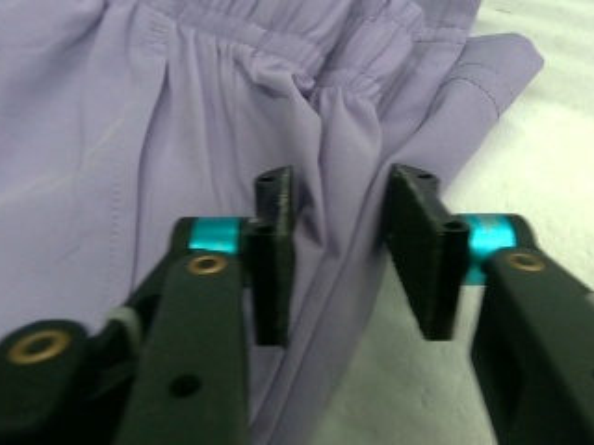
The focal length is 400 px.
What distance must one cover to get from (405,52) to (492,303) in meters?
0.071

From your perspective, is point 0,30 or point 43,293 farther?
point 0,30

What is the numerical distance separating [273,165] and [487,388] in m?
0.068

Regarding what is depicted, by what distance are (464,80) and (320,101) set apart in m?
0.041

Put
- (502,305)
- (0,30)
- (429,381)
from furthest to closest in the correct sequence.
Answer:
(0,30), (429,381), (502,305)

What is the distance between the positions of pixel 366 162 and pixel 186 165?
0.155 feet

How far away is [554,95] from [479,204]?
47 mm

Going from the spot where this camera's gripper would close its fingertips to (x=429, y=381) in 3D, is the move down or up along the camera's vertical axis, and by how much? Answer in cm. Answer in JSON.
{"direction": "down", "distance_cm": 3.1}

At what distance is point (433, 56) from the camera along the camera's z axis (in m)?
0.115

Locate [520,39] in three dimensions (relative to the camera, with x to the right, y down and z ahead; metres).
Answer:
(0.064, -0.053, 0.113)

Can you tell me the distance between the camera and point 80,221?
10.3 centimetres

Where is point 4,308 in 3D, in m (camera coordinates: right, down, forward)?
(-0.070, 0.021, 0.098)

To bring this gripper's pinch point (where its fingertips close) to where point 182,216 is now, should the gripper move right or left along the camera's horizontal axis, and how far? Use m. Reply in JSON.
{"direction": "left", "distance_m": 0.041}

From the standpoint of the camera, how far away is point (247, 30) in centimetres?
11.1

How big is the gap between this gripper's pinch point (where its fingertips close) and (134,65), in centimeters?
8.5

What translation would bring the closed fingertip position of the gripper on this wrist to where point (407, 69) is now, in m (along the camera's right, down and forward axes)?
(0.019, -0.050, 0.001)

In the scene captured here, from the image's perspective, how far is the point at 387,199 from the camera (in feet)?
0.323

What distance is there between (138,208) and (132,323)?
0.046 meters

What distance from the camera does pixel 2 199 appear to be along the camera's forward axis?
0.354 feet

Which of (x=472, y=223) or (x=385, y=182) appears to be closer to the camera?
(x=472, y=223)

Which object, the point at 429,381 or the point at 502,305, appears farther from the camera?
the point at 429,381

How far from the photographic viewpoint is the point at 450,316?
7.9 cm

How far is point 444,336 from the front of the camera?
8.1 cm

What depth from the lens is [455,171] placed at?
0.104 metres

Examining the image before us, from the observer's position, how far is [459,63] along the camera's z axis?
0.113 m

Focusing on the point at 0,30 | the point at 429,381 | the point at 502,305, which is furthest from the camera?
the point at 0,30

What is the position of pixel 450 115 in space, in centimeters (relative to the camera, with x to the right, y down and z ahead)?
(4.1, -2.8, 10.5)
